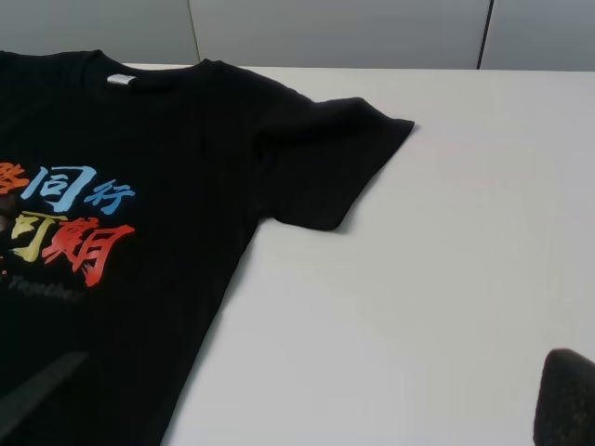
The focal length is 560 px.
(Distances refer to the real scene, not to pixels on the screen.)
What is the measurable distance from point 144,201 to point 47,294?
4.73 inches

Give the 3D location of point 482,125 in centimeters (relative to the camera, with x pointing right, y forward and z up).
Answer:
(19.3, 60.0, 10.4)

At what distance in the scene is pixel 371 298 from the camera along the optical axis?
1.467 feet

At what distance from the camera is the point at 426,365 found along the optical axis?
40.8 cm

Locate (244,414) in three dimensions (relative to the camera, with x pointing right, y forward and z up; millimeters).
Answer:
(-37, 387, -129)

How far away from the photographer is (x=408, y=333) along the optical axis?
1.396ft

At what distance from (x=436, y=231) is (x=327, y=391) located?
0.178 m

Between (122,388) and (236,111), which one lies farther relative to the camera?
(236,111)

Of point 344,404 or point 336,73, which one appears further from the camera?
point 336,73

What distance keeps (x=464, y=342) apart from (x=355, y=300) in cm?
8.6

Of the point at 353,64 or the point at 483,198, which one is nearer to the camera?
the point at 483,198

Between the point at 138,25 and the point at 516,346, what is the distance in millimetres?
626

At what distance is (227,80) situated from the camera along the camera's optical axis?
2.181 ft

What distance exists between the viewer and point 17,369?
1.361ft

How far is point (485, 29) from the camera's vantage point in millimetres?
726

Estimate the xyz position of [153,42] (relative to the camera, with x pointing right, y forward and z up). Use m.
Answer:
(-0.200, 0.784, 0.251)

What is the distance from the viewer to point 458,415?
1.254ft

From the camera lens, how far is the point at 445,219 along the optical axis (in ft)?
1.655

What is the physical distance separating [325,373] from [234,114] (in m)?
0.326

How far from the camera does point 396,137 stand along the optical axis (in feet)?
1.934

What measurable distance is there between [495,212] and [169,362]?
1.008ft

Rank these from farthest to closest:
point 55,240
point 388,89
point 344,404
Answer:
point 388,89
point 55,240
point 344,404

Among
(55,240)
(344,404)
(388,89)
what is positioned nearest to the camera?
(344,404)
